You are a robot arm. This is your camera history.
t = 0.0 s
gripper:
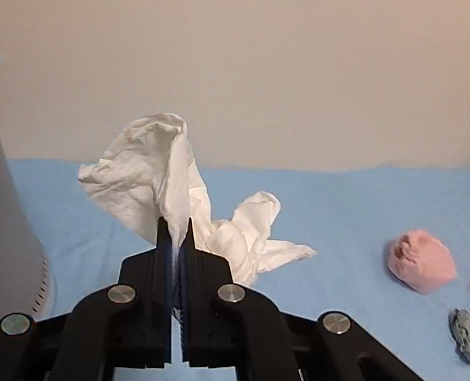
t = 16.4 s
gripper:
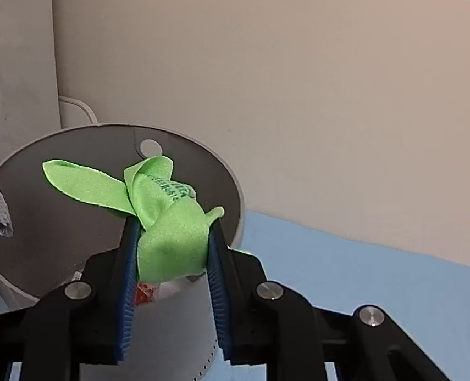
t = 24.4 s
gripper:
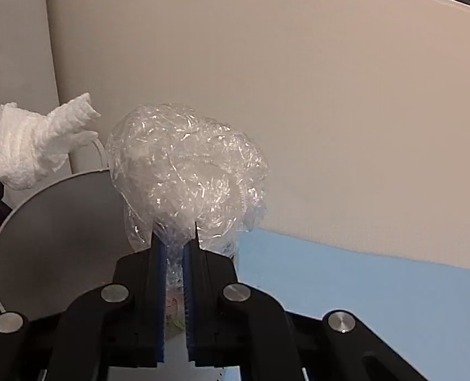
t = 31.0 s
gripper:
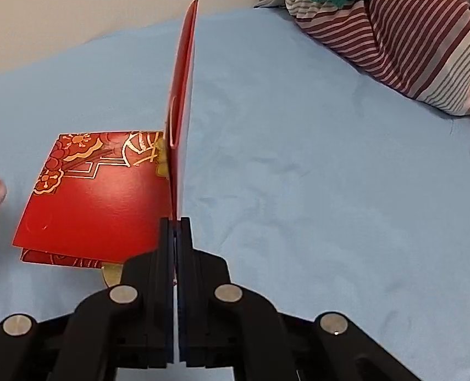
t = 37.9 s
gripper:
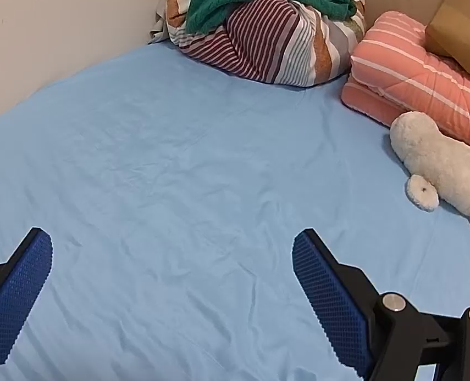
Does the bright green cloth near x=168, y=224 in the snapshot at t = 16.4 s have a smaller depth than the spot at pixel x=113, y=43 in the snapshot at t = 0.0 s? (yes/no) Yes.
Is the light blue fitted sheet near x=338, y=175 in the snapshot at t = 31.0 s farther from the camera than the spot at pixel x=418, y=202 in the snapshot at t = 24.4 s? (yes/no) No.
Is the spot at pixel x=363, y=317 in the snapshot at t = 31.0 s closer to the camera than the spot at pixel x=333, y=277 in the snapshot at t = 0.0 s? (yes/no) Yes.
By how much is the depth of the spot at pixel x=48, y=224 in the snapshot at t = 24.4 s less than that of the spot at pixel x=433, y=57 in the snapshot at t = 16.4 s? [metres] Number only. 0.108
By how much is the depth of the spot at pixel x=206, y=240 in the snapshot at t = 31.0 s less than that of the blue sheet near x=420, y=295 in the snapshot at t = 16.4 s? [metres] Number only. 0.218
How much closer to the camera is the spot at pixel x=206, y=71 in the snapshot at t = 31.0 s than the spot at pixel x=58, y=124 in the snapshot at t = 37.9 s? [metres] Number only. 0.141
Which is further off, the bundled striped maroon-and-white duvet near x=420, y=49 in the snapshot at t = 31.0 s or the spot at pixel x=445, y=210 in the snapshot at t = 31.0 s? bundled striped maroon-and-white duvet near x=420, y=49 in the snapshot at t = 31.0 s
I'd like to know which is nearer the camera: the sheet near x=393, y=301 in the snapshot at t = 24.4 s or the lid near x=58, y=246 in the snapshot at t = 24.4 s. lid
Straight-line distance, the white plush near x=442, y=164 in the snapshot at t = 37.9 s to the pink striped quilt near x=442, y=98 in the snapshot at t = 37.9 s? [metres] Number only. 0.151
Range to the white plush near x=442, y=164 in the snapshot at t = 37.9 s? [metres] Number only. 0.581
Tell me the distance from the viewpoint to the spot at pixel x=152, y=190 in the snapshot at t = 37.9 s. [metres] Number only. 0.564
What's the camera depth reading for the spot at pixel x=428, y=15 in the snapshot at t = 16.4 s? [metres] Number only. 0.401
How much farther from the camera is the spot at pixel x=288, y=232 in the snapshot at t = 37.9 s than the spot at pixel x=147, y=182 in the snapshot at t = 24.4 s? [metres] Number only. 0.412
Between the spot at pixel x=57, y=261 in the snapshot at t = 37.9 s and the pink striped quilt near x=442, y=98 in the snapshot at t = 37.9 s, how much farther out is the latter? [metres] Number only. 0.174
